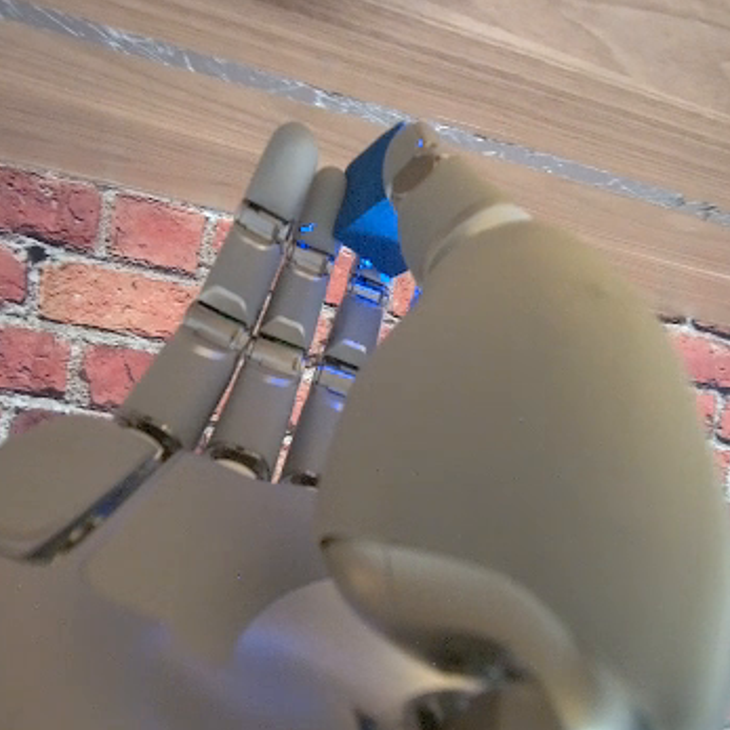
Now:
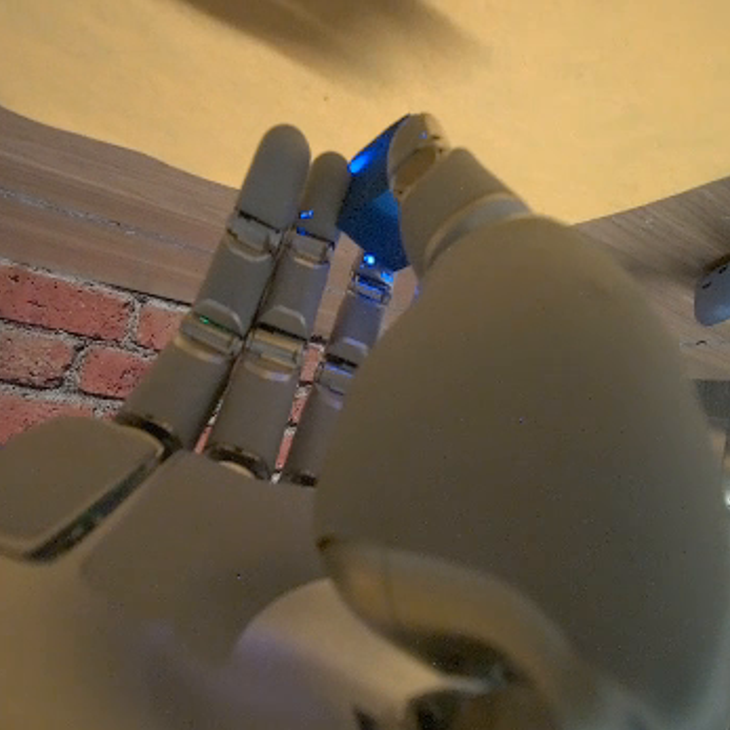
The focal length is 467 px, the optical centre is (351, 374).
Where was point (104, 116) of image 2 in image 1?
out of view
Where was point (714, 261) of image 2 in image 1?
out of view
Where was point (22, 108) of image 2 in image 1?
out of view
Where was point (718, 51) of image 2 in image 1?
out of view
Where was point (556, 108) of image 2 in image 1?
out of view
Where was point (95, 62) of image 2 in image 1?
out of view
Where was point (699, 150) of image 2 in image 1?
out of view
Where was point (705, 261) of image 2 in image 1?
out of view
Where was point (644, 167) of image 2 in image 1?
out of view
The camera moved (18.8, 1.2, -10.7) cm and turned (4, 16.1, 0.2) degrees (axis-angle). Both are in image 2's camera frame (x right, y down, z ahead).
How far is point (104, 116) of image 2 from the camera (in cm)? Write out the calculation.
Match in image 1: out of view, so can't triangulate
Depth: about 22.9 cm
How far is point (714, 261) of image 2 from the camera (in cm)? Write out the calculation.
Match in image 1: out of view, so can't triangulate
Depth: about 28.5 cm
